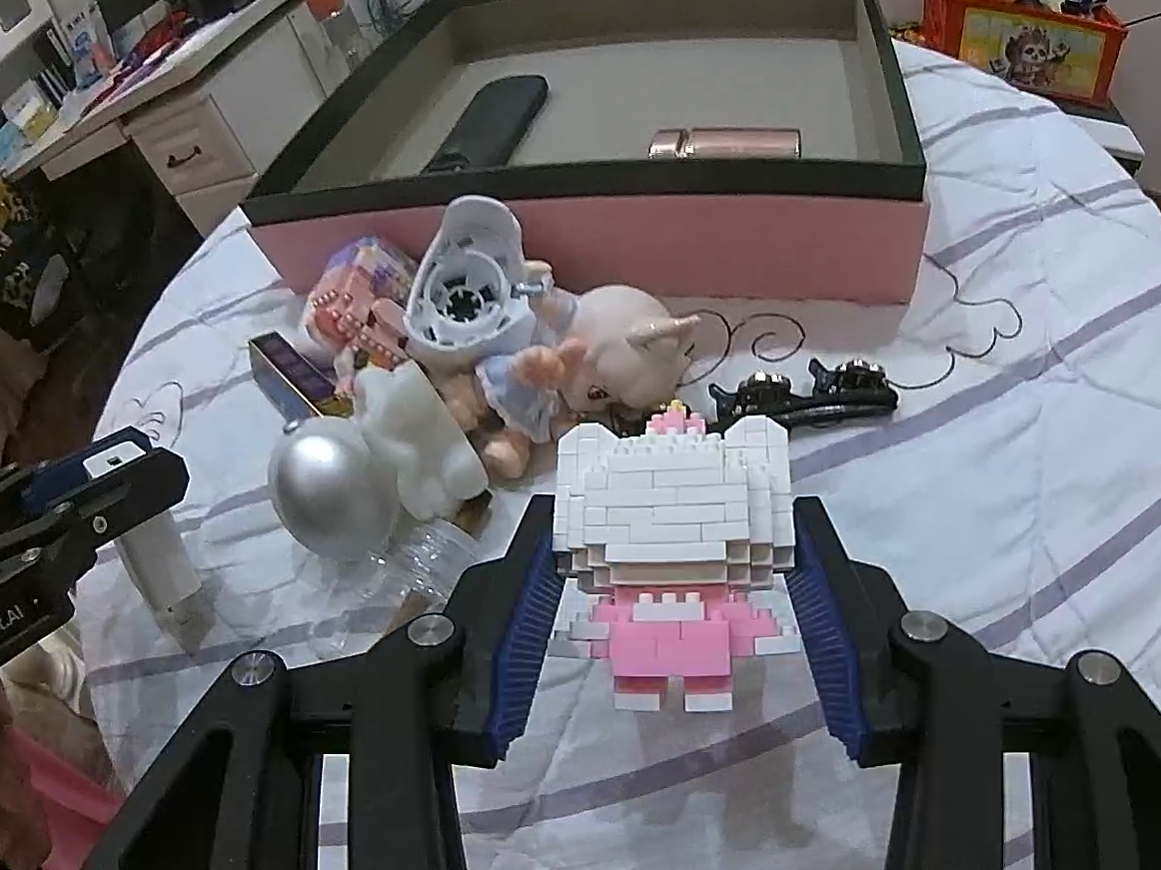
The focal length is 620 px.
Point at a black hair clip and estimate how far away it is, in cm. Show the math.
Pixel: (799, 408)
Edges: (714, 411), (888, 380)
Size in the image = sqrt((888 - 714)^2 + (411 - 380)^2) = 177 px
Physical size ≈ 5.5 cm
Depth = focal length * physical size / size in the image = 620 * 5.5 / 177 = 19.3 cm
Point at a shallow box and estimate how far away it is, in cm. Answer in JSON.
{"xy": [604, 240], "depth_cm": 21.1}
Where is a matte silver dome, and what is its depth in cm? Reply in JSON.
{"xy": [330, 494], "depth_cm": 15.9}
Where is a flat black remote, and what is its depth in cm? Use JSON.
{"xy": [490, 121], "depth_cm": 29.5}
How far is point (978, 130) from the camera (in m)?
0.263
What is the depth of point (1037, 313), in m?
0.198
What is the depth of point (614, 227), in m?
0.205
